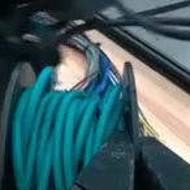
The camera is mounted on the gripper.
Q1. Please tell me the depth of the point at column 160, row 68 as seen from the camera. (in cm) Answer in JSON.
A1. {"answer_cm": 58.1}

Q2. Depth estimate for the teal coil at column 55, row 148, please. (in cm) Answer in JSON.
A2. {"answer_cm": 10.9}

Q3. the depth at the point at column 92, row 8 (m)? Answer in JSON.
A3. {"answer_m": 0.278}

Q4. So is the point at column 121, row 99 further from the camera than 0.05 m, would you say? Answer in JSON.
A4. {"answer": true}

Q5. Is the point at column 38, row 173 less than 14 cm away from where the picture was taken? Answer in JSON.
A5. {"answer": true}

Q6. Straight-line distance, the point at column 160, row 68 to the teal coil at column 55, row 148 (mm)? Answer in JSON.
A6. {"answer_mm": 485}

